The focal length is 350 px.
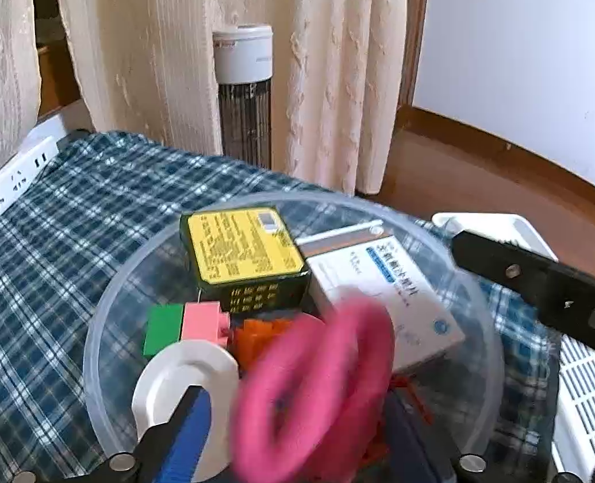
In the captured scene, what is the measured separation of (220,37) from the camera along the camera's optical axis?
0.494 m

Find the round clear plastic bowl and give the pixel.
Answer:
(110, 325)

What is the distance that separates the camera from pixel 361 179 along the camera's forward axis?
1.492 m

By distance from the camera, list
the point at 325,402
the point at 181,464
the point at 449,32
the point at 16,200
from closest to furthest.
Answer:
the point at 181,464, the point at 325,402, the point at 16,200, the point at 449,32

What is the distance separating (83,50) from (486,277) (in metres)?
0.563

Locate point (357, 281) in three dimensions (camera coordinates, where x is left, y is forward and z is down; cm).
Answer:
(-3.4, 19.7, 2.2)

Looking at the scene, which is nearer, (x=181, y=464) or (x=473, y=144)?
(x=181, y=464)

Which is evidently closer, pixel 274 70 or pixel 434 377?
pixel 434 377

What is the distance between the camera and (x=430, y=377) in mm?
181

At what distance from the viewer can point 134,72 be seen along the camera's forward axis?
1.538ft

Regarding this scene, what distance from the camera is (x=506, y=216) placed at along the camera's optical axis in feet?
1.776

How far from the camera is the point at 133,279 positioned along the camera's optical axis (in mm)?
200

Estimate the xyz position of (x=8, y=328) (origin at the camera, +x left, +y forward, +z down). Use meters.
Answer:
(0.221, 0.197, 0.055)

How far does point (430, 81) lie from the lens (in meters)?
2.143

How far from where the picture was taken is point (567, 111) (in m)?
1.670

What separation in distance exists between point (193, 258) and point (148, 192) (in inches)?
6.66

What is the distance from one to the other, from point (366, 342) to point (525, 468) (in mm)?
134

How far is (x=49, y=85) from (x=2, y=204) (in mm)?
216
